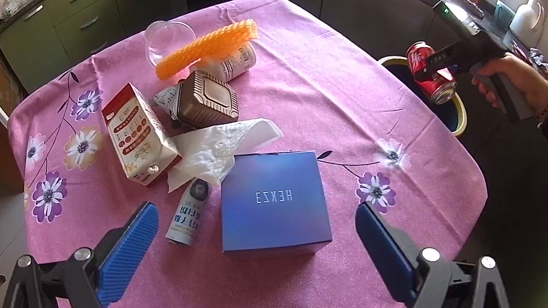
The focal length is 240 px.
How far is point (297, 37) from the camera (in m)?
0.387
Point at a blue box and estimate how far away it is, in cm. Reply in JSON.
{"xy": [274, 213], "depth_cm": 16.2}
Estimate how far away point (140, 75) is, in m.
0.334
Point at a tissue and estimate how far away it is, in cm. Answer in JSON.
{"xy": [207, 150], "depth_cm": 20.5}
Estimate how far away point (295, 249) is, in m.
0.160
